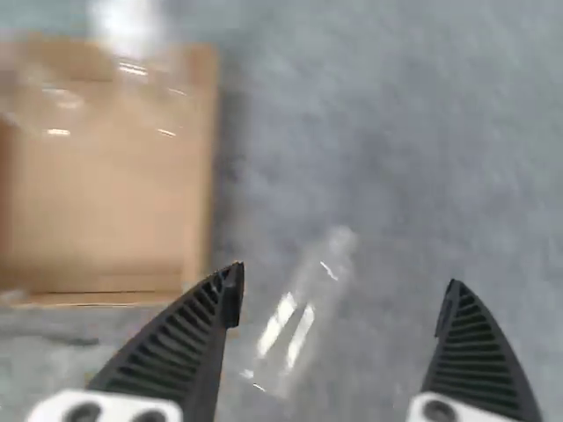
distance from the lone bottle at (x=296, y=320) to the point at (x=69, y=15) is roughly 27.8 cm
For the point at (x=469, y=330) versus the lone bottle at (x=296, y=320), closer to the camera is the point at (x=469, y=330).
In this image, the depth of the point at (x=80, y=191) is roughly 27.4 cm.
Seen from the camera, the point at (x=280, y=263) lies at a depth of 27.5 cm.
